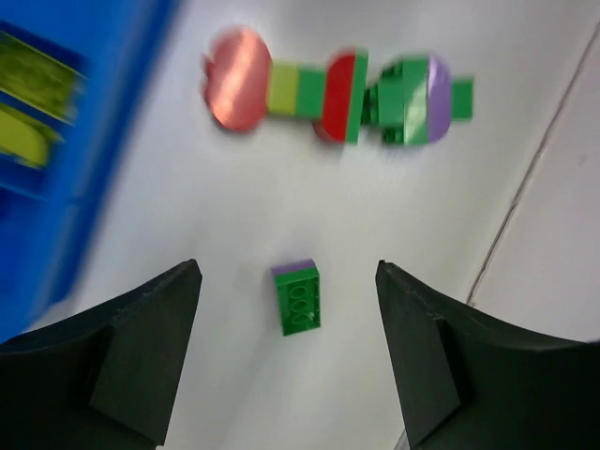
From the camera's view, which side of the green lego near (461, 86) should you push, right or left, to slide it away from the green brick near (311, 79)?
left
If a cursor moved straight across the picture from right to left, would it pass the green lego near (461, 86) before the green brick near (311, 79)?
yes
